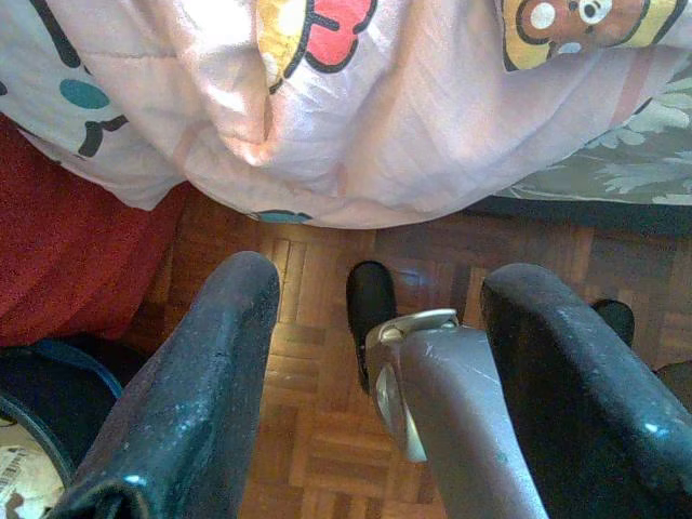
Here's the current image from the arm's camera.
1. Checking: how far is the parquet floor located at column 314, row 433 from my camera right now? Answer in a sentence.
It's 68.1 cm away.
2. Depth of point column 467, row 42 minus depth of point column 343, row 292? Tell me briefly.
About -46.8 cm.
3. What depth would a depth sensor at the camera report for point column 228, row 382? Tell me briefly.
6.3 cm, roughly.
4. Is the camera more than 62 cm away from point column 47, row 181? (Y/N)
N
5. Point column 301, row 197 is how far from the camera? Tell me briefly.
33.0 cm.
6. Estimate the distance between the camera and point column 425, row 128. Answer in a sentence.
The camera is 23.4 cm from point column 425, row 128.
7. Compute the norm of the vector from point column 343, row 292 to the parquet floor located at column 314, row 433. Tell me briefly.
22.6 cm or so.
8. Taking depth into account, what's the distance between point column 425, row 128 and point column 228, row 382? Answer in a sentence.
I'd say 20.2 cm.
